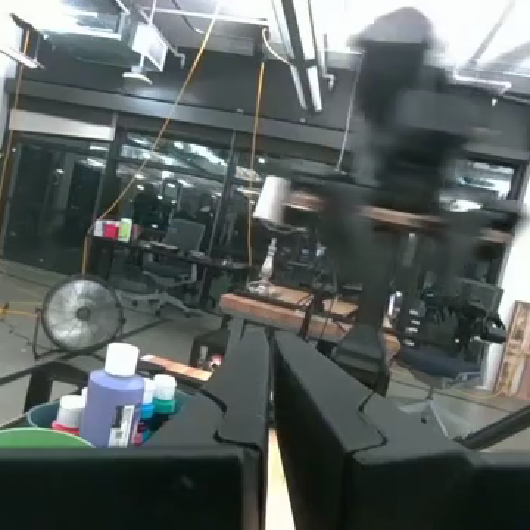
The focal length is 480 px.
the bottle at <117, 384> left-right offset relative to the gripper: Left: 5.2 inches.
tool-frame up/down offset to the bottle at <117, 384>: Down: 8.7 inches.
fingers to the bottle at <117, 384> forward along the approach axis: 12.6 inches.
